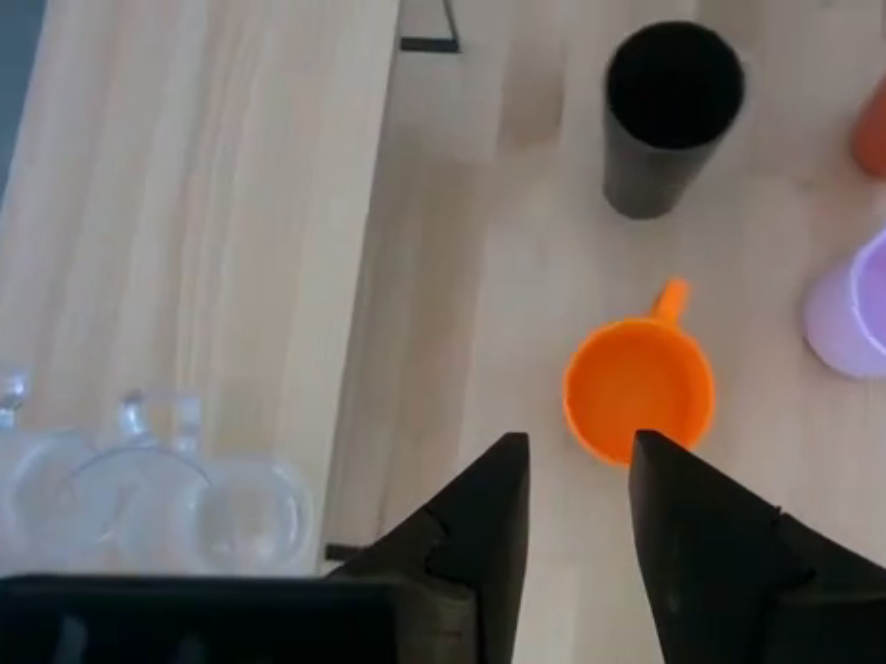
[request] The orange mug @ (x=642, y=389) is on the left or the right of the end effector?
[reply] Right.
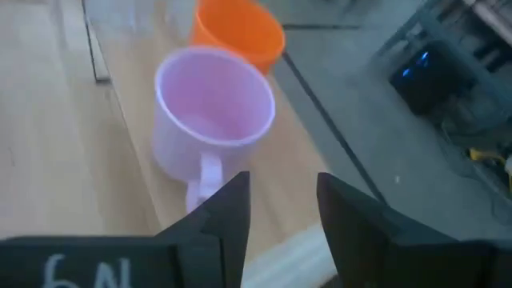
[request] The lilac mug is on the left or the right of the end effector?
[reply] Left.
